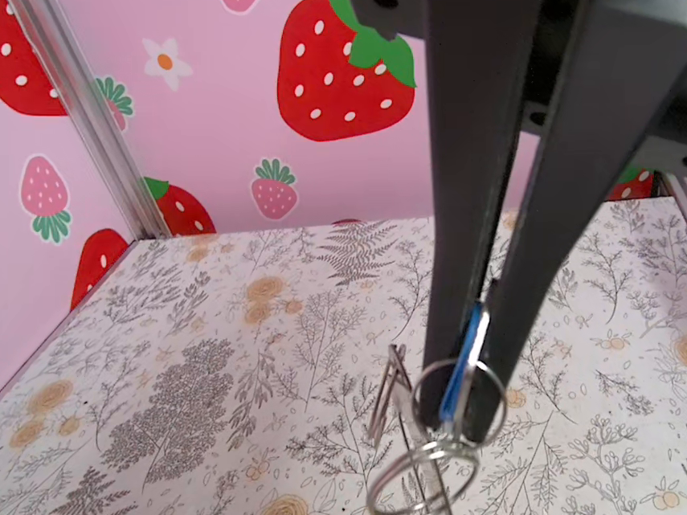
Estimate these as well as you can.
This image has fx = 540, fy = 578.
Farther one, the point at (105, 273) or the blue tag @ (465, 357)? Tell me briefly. The point at (105, 273) is further away.
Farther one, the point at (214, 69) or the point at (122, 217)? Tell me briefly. The point at (122, 217) is further away.
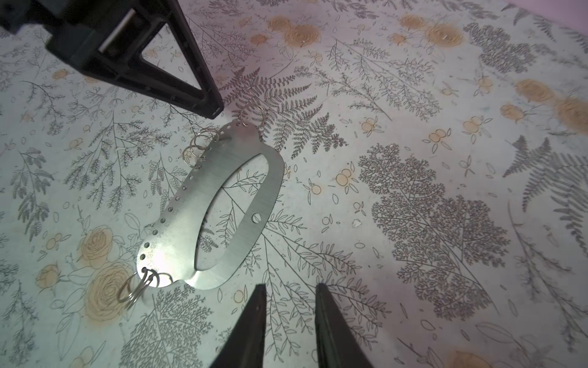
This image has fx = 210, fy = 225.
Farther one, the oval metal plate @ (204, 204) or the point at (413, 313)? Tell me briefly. The oval metal plate @ (204, 204) is further away.
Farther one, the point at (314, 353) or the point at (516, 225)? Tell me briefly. The point at (516, 225) is further away.
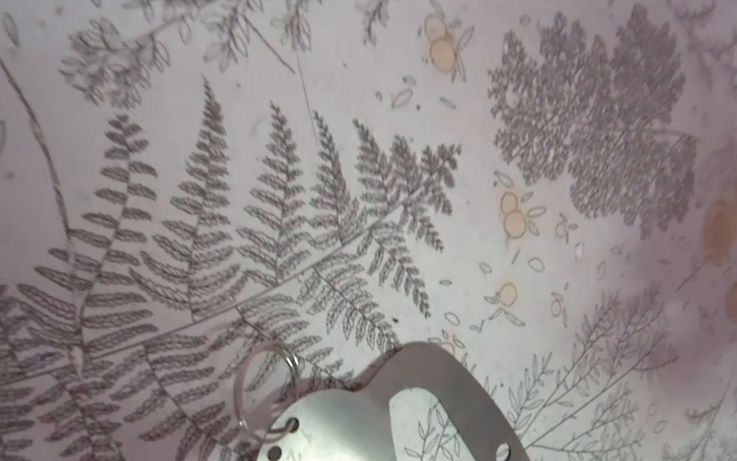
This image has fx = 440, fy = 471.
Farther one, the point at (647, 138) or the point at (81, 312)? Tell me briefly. The point at (647, 138) is further away.
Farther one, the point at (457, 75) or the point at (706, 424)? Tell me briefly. The point at (706, 424) is further away.
